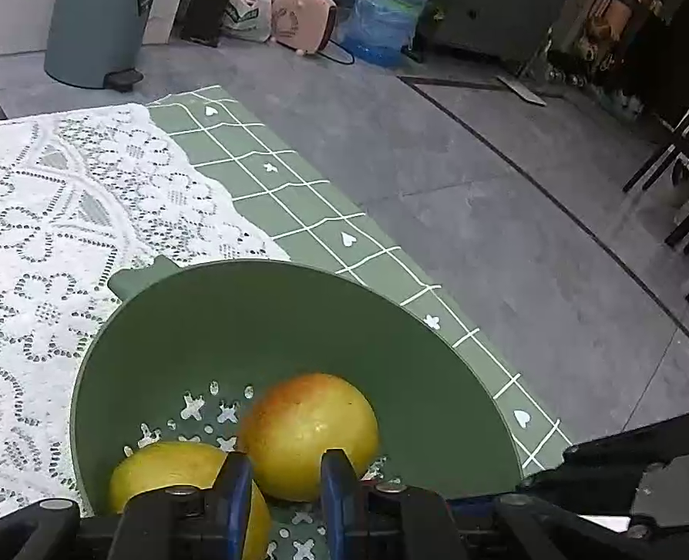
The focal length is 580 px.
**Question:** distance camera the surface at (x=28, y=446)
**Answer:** approximately 23.8 centimeters

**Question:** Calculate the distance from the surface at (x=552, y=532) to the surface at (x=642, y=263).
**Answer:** approximately 219.6 centimeters

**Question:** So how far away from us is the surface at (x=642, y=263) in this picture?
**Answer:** approximately 198.5 centimeters

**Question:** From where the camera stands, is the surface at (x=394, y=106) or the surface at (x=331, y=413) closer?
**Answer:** the surface at (x=331, y=413)

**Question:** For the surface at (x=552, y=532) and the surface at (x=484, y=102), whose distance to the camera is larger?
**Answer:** the surface at (x=484, y=102)

